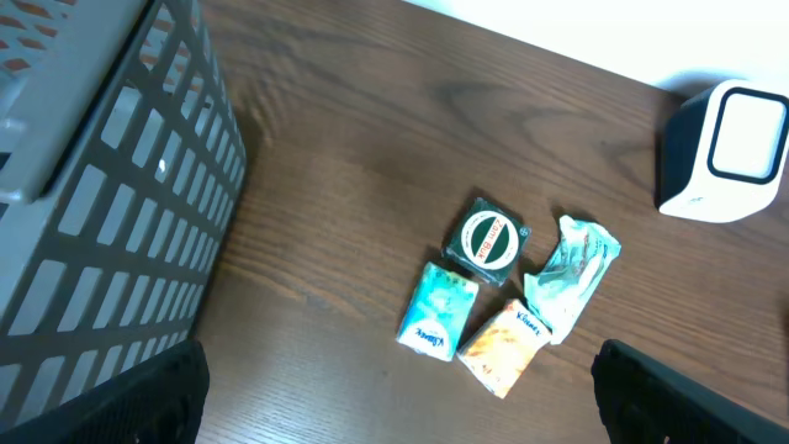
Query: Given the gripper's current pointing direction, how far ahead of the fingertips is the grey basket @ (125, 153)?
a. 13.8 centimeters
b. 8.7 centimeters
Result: b
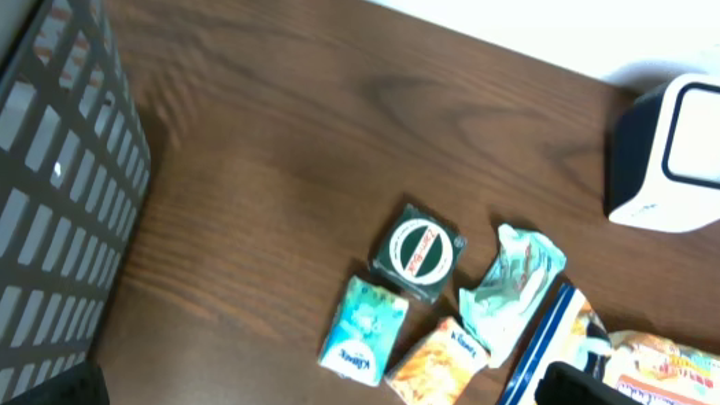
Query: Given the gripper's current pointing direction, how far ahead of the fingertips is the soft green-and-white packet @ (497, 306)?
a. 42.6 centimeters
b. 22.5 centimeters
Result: b
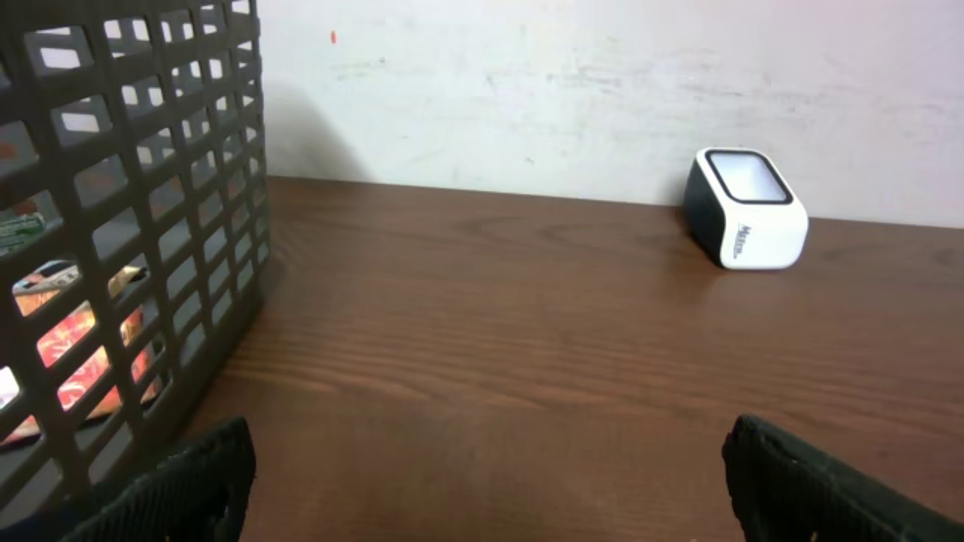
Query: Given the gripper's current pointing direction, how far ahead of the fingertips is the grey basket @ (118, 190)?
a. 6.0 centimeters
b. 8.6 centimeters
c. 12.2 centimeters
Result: c
